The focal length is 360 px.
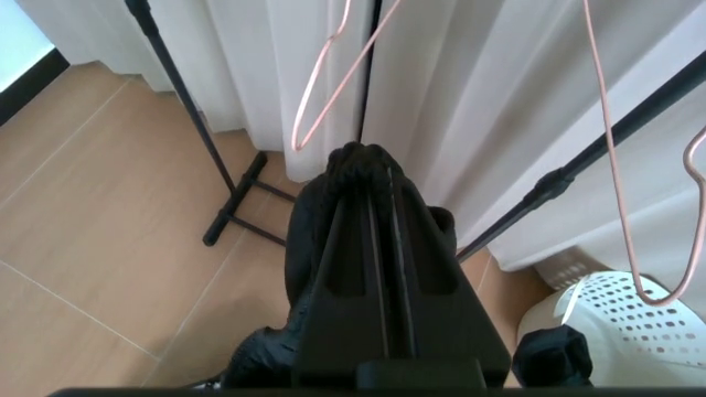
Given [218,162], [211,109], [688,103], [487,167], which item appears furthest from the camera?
[211,109]

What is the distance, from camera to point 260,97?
1070mm

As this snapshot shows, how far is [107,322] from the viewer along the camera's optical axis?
3.672 feet

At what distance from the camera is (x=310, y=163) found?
123.8cm

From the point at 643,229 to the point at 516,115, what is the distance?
427 millimetres

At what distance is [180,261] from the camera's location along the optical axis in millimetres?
1216

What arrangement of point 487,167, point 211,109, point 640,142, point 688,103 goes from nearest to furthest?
point 688,103, point 640,142, point 487,167, point 211,109

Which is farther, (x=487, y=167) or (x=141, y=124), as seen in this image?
(x=141, y=124)

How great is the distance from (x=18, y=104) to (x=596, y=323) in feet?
7.33

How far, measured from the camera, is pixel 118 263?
119.8 cm

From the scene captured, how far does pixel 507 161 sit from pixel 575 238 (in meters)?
0.28

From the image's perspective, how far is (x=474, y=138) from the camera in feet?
2.67

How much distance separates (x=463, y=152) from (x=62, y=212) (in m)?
1.35

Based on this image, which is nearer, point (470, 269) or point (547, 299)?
point (547, 299)

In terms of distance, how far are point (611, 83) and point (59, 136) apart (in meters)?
1.74

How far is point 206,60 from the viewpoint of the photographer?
1058 mm

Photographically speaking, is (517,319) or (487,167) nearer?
(487,167)

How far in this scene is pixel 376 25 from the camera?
648 mm

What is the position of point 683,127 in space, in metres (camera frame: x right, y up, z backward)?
(0.518, 0.114, -0.564)

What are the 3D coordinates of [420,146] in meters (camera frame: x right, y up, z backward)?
(0.166, 0.132, -0.886)

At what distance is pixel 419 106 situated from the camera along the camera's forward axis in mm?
818

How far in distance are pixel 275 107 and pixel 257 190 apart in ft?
1.21

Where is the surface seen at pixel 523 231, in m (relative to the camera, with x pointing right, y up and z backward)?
(0.497, -0.091, -1.052)
